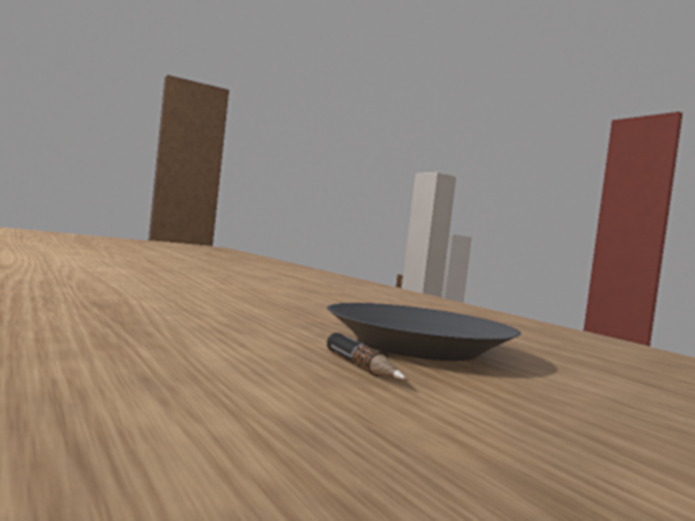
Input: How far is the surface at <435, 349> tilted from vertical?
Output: about 53 deg
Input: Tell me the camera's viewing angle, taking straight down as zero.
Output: about 88 deg
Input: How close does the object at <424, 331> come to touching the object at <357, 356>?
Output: about 1.3 centimeters
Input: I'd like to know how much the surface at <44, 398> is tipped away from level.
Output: about 0 deg
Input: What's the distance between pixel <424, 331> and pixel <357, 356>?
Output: about 16.5 centimeters
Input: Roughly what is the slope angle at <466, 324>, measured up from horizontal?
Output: about 35 deg
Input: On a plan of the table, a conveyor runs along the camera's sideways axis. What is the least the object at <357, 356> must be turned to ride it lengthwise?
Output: about 63 deg
